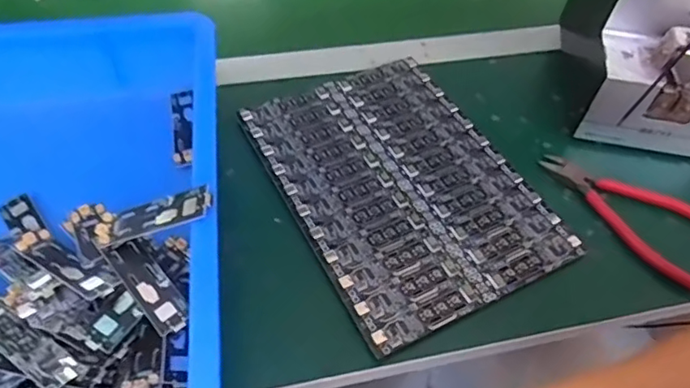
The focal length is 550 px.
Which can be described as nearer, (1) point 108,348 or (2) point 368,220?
(1) point 108,348

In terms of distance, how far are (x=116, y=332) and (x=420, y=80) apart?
1.147ft

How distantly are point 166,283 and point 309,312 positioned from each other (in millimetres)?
103

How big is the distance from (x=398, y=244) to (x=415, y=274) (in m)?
0.028

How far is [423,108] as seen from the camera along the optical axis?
0.512 metres

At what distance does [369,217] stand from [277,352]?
12.3 centimetres

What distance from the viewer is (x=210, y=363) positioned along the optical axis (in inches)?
11.44

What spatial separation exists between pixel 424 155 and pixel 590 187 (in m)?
0.142

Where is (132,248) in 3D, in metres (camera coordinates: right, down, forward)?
(-0.146, 0.038, 0.375)

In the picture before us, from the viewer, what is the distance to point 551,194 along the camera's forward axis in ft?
1.511

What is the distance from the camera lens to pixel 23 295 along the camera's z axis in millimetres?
349

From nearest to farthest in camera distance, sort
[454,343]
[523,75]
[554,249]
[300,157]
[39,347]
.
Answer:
[39,347]
[454,343]
[554,249]
[300,157]
[523,75]

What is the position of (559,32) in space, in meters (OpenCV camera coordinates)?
(0.236, -0.177, 0.602)

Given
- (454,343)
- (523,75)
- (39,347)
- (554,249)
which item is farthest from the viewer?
(523,75)

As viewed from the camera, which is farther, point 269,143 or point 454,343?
point 269,143

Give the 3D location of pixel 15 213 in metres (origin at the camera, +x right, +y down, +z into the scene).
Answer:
(-0.249, 0.014, 0.413)

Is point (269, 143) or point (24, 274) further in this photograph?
point (269, 143)

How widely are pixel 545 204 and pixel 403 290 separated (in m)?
0.146

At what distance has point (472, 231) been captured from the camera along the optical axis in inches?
16.90

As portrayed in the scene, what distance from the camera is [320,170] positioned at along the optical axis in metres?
0.458

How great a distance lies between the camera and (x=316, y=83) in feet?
1.724

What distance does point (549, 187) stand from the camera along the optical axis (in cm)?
46.6

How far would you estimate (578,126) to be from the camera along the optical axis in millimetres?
492
